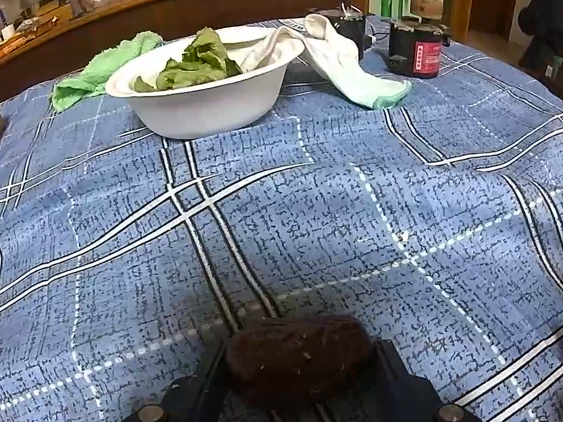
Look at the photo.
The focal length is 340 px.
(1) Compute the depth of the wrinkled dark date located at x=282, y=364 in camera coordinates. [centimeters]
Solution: roughly 9.8 cm
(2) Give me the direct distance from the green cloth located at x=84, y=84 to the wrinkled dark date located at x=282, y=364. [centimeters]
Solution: roughly 40.2 cm
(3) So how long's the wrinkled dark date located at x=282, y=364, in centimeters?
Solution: roughly 4.7 cm
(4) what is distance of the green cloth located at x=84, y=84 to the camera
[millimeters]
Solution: roughly 299 mm
